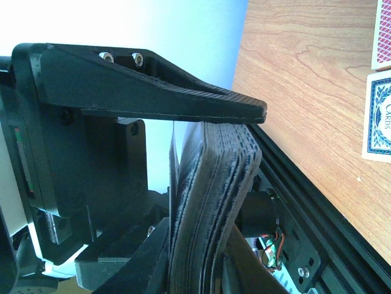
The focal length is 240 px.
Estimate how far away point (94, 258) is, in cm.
12.1
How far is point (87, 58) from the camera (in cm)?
8.6
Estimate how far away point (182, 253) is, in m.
0.069
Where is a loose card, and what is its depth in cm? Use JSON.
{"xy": [379, 117], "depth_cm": 17.1}
